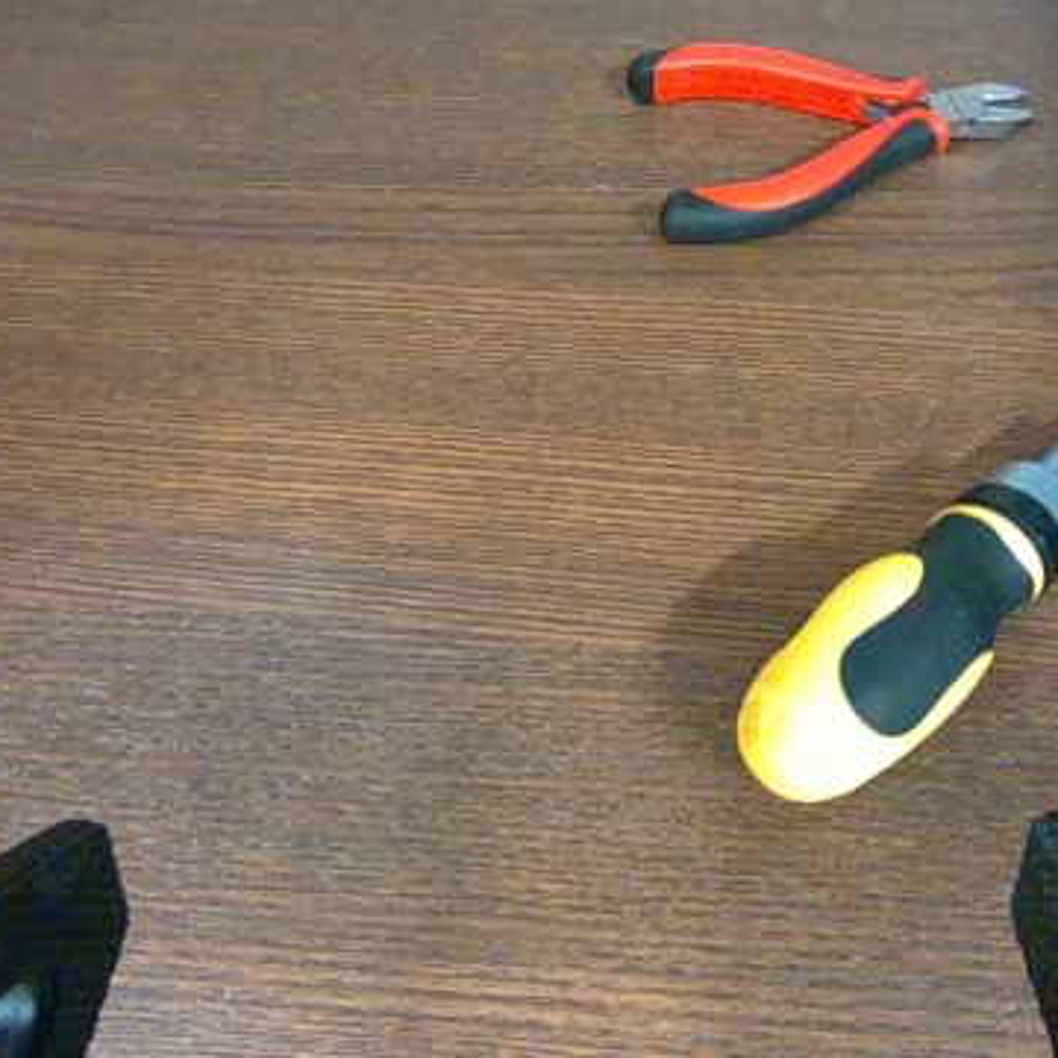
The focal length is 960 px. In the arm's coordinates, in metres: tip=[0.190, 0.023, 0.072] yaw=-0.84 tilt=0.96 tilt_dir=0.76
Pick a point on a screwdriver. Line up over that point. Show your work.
Screwdriver: pixel (883, 662)
Where the gripper would land: (586, 952)
Error right in the image ~ 0.051 m
Error up in the image ~ 0.043 m
Image right, in the arm's axes = (cos(yaw), sin(yaw)) = (cos(-0.84), sin(-0.84)) = (0.667, -0.745)
Image up, in the arm's axes = (-sin(yaw), cos(yaw)) = (0.745, 0.667)
Move = error right * image right + error up * image up = 0.051 * (0.667, -0.745) + 0.043 * (0.745, 0.667) = (0.066, -0.009) m
New position = tip + move = (0.190, 0.023) + (0.066, -0.009) = (0.256, 0.014) m
Distance to move = sqrt(0.066**2 + (-0.009)**2) = 0.067 m
Lined up to begin with (within 0.02 m)? 0.067 >= 0.02, so no
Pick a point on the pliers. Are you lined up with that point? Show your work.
Pliers: pixel (915, 119)
Where the gripper would land: (586, 952)
Error right in the image ~ 0.087 m
Error up in the image ~ 0.202 m
Image right, in the arm's axes = (cos(yaw), sin(yaw)) = (cos(-0.84), sin(-0.84)) = (0.667, -0.745)
Image up, in the arm's axes = (-sin(yaw), cos(yaw)) = (0.745, 0.667)
Move = error right * image right + error up * image up = 0.087 * (0.667, -0.745) + 0.202 * (0.745, 0.667) = (0.209, 0.070) m
New position = tip + move = (0.190, 0.023) + (0.209, 0.070) = (0.399, 0.093) m
Distance to move = sqrt(0.209**2 + 0.070**2) = 0.220 m
Lined up (within 0.02 m)? 0.220 >= 0.02, so no
